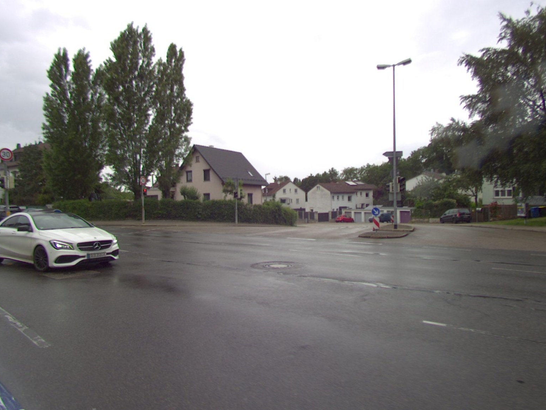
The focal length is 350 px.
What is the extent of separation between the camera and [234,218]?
32.8 metres

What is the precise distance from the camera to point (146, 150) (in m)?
33.4

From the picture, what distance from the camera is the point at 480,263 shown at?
360 inches

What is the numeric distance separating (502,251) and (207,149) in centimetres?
3761

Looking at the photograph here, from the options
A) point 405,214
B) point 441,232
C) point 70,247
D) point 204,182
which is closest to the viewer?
point 70,247

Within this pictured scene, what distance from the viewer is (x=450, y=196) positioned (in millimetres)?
47098

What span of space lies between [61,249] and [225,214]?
23.9 meters

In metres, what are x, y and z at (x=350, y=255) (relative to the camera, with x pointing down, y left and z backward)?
(1.53, -2.43, -11.01)

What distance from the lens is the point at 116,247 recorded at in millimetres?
9191

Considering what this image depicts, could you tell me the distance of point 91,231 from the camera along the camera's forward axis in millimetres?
9053

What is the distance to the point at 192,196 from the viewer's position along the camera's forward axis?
32.0 m

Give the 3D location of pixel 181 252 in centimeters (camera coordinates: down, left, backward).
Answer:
(155, 304, -1171)

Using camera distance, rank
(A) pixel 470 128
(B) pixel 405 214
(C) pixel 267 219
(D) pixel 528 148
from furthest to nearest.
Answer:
(B) pixel 405 214 > (C) pixel 267 219 > (A) pixel 470 128 > (D) pixel 528 148

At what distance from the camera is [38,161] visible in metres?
37.3

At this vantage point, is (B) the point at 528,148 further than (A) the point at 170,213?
No

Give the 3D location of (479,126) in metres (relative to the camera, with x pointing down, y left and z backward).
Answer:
(-5.97, -16.17, -27.87)

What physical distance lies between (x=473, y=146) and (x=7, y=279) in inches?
1215

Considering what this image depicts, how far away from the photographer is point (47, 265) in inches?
319

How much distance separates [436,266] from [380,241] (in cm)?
611

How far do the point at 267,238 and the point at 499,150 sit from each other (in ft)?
65.0

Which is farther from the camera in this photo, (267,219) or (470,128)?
(267,219)

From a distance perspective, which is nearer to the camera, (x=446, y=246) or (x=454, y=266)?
(x=454, y=266)

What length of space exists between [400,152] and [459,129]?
1007 cm
